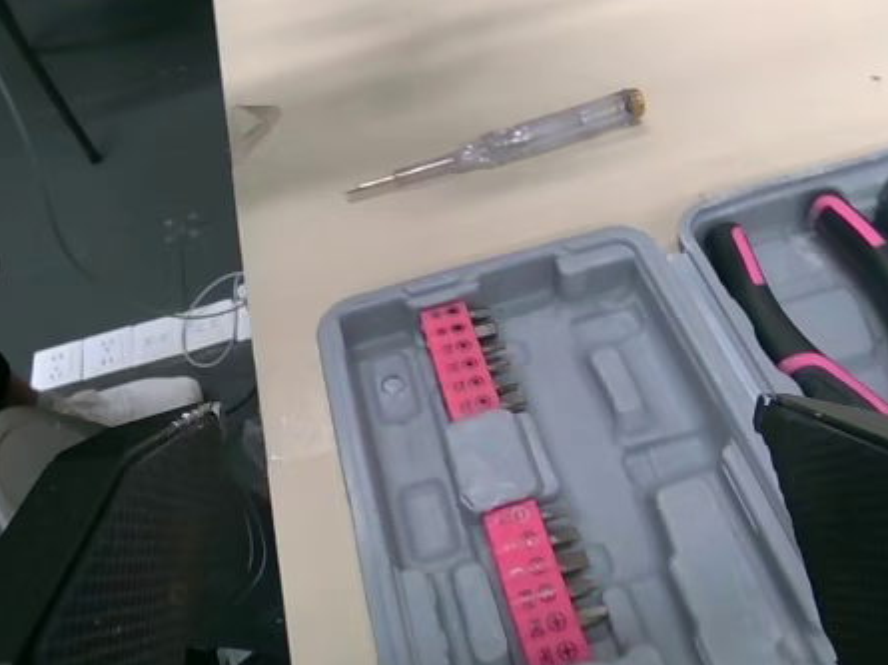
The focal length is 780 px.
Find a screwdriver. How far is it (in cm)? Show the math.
Location: (617, 110)
Edges: (349, 194), (646, 102)
Size in the image = √((646 - 349)² + (194 - 102)²) = 311 px
True size ≈ 13.0 cm
Depth = focal length · true size / size in the image = 780 · 13.0 / 311 = 32.6 cm
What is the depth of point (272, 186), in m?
0.345
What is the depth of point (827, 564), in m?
0.085
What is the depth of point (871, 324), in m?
0.243
